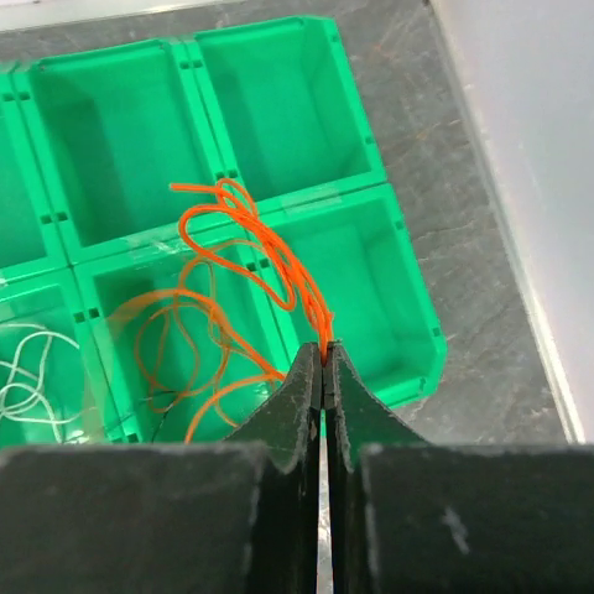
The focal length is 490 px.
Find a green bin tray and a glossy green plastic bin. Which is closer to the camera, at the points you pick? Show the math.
Green bin tray: at (352, 244), depth ≈ 45.5 cm
Glossy green plastic bin: at (47, 300), depth ≈ 34.6 cm
Depths: 34.6 < 45.5
Answer: glossy green plastic bin
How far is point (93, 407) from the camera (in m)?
0.381
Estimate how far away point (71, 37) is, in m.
0.425
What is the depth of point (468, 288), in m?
0.480
